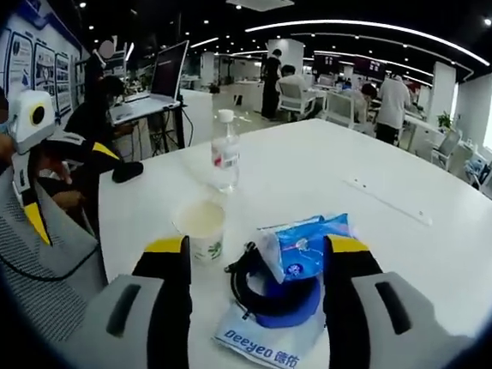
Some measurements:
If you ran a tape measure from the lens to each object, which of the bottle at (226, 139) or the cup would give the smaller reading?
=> the cup
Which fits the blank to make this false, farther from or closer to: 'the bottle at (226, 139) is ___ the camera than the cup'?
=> closer to
